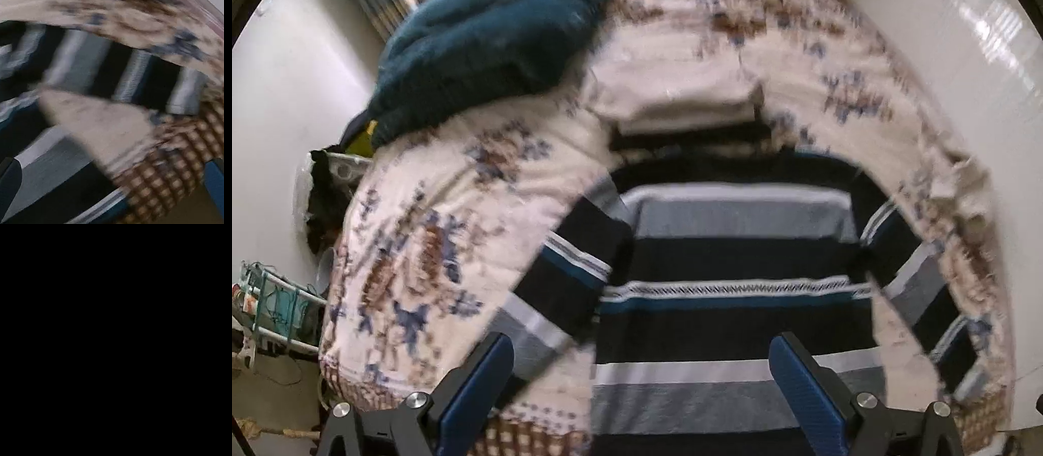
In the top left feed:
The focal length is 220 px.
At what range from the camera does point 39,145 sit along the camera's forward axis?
0.424 metres

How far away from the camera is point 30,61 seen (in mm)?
456

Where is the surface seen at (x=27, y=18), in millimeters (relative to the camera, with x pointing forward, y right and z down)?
(505, -224, -242)

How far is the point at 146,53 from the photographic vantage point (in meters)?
0.447

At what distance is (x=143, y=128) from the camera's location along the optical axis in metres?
0.432

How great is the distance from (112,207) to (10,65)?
379 millimetres

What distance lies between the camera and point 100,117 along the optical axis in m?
0.441

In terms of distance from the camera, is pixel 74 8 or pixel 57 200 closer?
pixel 57 200

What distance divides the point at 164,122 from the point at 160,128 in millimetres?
15

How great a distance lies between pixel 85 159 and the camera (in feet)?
1.368

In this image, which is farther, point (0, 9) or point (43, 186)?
point (0, 9)

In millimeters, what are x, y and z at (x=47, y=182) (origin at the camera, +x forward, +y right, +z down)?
(402, -127, 140)

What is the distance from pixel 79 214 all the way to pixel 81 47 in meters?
0.349

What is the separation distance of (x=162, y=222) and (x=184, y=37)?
2.360 feet

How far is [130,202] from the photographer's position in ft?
1.265

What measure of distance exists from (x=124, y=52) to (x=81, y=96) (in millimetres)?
130

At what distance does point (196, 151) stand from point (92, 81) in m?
0.258

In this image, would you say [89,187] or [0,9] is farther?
[0,9]

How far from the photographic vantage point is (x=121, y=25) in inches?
19.52

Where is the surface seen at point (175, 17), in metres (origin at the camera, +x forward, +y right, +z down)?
(0.500, 0.161, -0.238)

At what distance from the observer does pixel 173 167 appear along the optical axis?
40.6 cm
